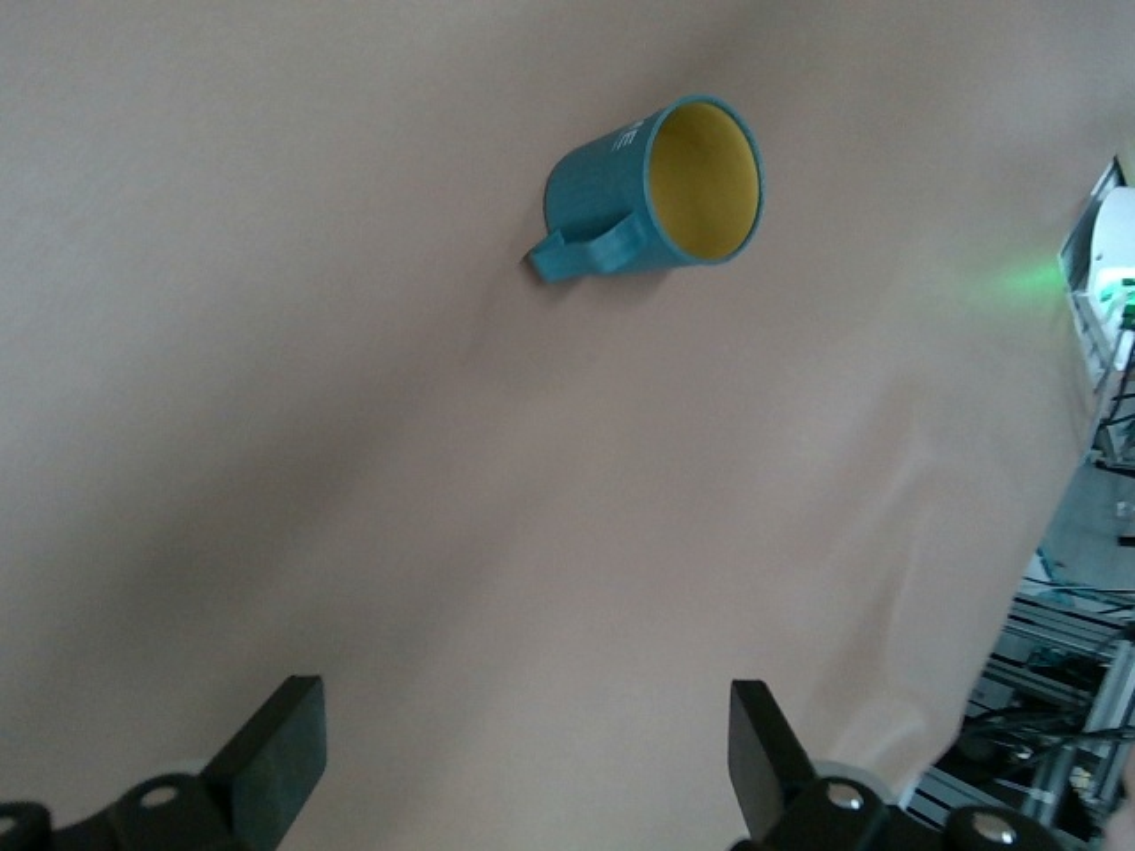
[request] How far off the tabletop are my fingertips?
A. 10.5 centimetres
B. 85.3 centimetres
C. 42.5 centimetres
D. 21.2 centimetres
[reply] D.
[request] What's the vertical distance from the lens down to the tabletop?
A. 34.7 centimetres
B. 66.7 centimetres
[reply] A.
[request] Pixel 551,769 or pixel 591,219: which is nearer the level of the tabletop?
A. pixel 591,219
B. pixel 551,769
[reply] B.
